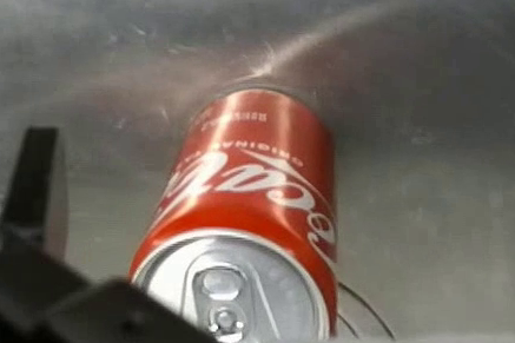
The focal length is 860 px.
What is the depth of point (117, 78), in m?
0.33
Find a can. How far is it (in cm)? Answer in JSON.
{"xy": [233, 262], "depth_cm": 22.4}
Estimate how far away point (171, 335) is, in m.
0.09
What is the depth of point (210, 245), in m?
0.22
